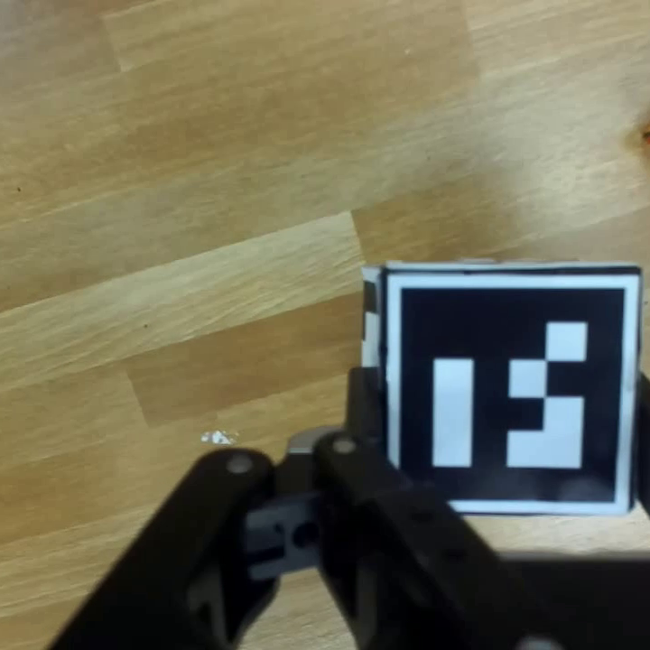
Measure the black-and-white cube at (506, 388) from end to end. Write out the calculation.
True span ≈ 5.5 cm
Edge pixels: (385, 388), (636, 388)
Apparent span = 636 - 385 = 251 px
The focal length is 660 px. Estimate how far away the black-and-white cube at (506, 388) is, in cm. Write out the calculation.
Distance from the camera = focal length * true span / apparent span = 660 * 5.5 / 251 = 14.5 cm
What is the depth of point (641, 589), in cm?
9.0
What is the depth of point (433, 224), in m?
0.223
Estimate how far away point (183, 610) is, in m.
0.083
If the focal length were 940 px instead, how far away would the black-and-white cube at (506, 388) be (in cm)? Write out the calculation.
Distance from the camera = focal length * true span / apparent span = 940 * 5.5 / 251 = 20.6 cm
